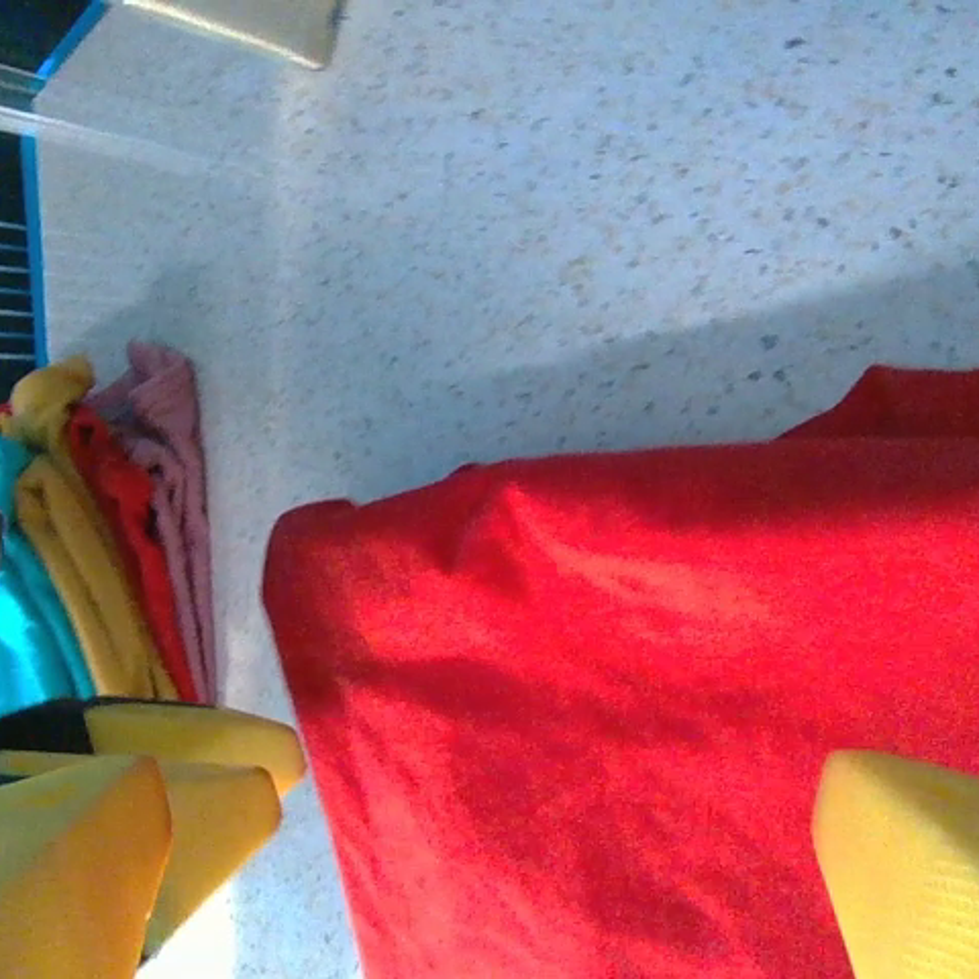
By how much should the gripper move forward to bring its tips level with the red cloth seen at (578,674)? -> 9.7cm
sideways move needed to align with the red cloth seen at (578,674)? -> 2.4cm to the right
